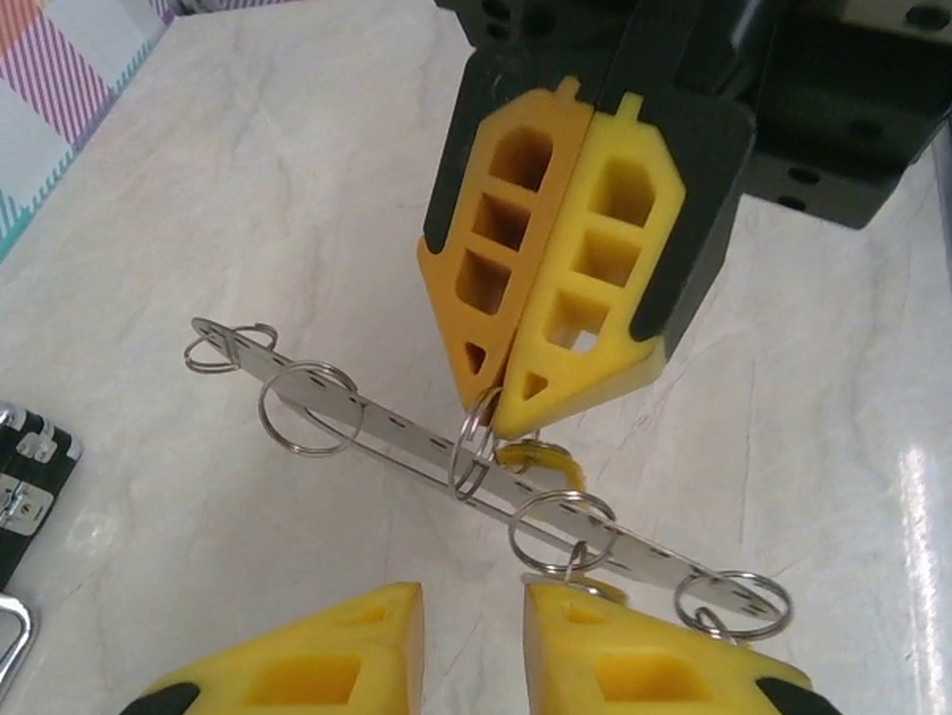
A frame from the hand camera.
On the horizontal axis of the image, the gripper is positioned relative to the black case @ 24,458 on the right.
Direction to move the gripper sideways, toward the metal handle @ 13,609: left.
